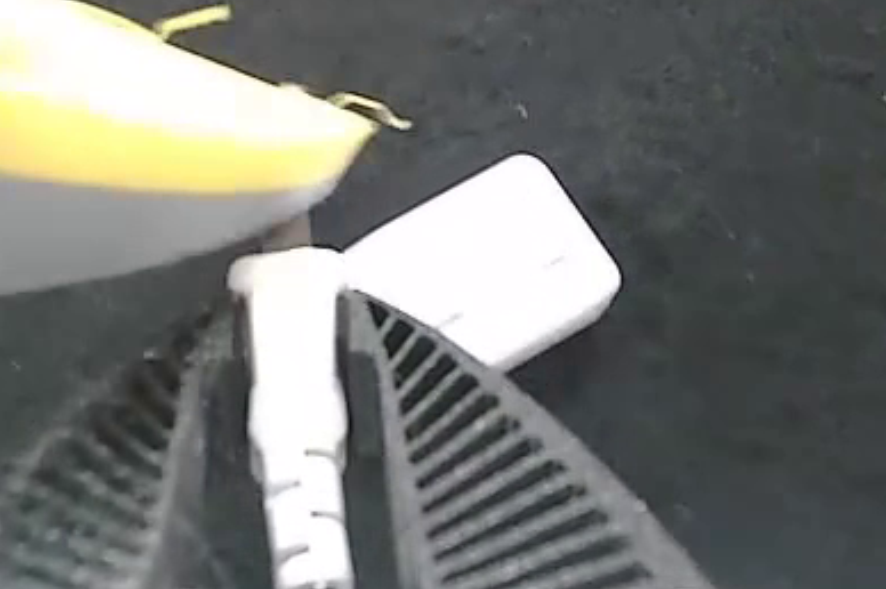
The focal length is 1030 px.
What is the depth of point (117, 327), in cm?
19.6
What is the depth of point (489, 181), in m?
0.189
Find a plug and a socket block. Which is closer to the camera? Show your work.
Plug: at (297, 432), depth ≈ 11.4 cm
Socket block: at (485, 259), depth ≈ 18.3 cm
Comparison: 11.4 < 18.3
Answer: plug
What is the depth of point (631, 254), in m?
0.203
